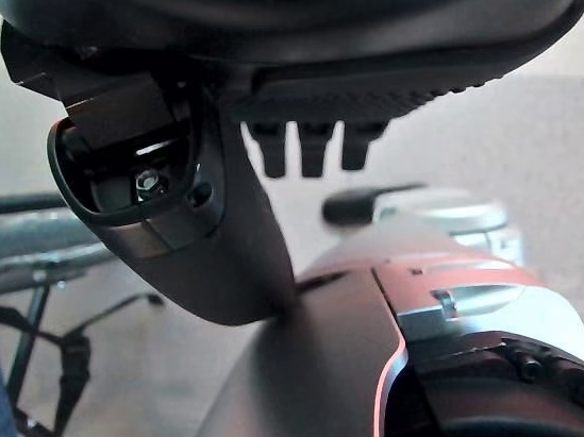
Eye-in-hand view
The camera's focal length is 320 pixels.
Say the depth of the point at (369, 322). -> About 0.122 meters.
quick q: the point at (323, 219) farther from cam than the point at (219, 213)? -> Yep
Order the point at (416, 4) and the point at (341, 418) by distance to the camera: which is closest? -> The point at (416, 4) is closer.
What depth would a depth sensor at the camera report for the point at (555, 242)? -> I'd say 0.518 meters.
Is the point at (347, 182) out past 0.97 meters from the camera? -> Nope
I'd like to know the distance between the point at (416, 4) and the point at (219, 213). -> Around 0.043 meters.
